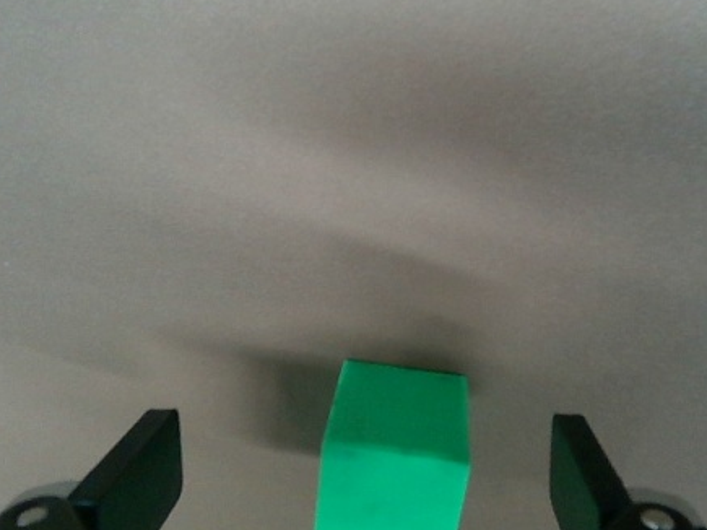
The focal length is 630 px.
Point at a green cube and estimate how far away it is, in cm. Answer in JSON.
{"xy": [389, 464], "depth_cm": 14.1}
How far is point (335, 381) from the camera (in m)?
0.175
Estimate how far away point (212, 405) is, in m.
0.179
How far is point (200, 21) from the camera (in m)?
0.141
